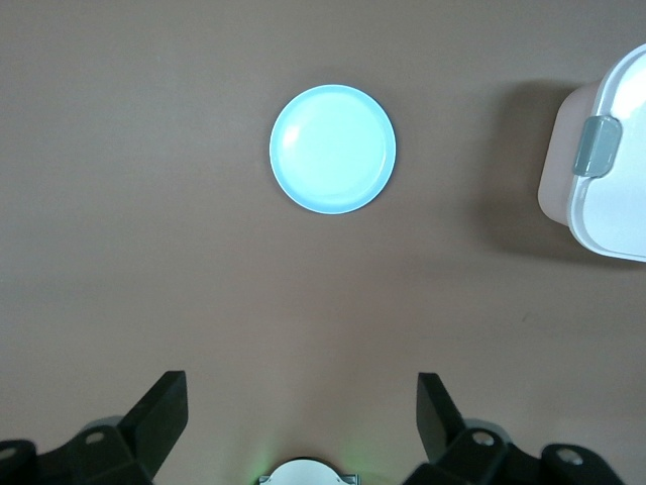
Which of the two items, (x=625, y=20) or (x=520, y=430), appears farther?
(x=520, y=430)

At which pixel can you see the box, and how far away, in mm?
[611,172], 436 mm

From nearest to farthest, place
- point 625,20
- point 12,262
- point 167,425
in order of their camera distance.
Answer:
point 167,425 < point 625,20 < point 12,262

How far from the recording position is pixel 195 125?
0.592 m

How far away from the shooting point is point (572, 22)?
542mm

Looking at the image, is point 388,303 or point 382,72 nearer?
point 382,72

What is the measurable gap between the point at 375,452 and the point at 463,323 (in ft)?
0.948

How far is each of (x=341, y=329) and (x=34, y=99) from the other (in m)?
0.599

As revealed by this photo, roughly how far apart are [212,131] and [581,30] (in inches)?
21.59

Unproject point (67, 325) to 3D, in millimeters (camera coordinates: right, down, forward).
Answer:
(-451, 137, 675)

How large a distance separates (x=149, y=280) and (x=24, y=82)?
35.0 centimetres

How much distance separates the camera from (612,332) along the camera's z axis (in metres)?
0.642

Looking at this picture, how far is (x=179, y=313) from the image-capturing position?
0.662m

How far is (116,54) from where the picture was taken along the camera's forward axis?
0.573 meters

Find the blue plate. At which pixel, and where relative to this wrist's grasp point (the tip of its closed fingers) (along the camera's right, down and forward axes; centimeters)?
(333,149), offset (2.1, -20.8, 42.1)

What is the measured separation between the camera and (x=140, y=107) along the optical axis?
0.589m

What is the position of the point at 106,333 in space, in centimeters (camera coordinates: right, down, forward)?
(-38.2, 15.1, 67.6)

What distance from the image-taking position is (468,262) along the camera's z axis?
624 mm

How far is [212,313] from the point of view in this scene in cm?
66.0
